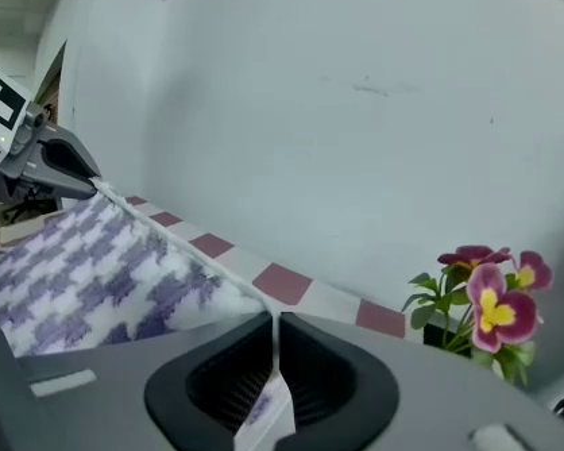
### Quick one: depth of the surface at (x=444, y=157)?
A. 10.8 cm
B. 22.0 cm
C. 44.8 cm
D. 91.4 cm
B

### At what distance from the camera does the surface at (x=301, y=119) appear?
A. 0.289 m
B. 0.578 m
A

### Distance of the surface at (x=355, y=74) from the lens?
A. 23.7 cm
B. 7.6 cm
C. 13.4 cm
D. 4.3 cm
A

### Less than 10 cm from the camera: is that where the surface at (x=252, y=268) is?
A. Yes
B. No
B

